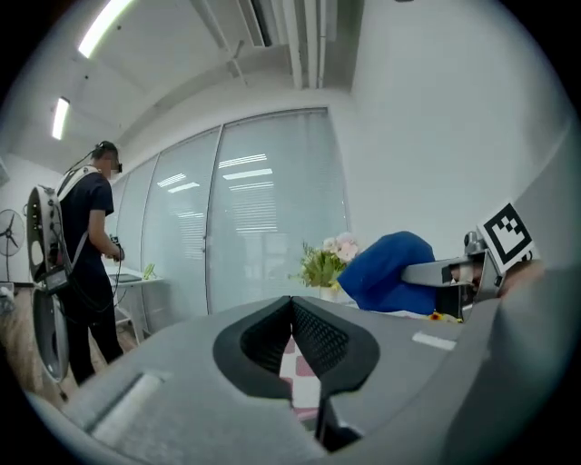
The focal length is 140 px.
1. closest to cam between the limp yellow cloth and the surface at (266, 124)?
I can't find the limp yellow cloth in this picture.
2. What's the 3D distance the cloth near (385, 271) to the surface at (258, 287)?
They're about 886 millimeters apart.
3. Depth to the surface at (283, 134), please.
1052 millimeters from the camera.
